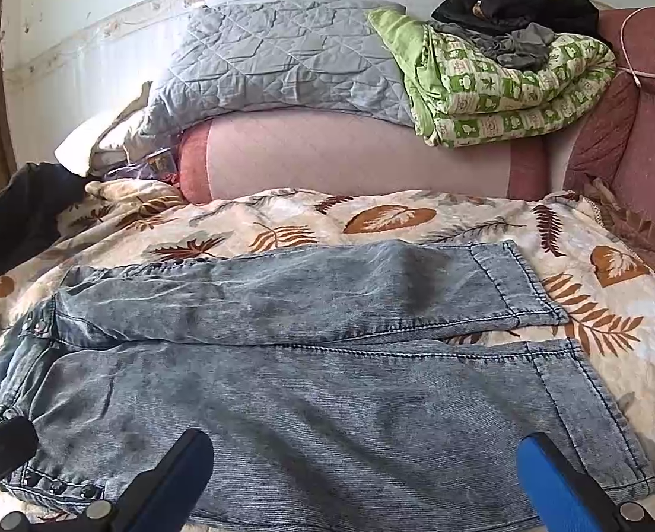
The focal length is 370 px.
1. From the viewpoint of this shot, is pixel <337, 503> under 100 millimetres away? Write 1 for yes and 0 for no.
0
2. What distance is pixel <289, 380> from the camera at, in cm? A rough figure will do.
28
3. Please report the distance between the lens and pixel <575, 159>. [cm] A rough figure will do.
63
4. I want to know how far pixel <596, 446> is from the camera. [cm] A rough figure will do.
19
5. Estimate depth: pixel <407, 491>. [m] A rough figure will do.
0.19
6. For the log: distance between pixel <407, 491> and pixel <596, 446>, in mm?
150
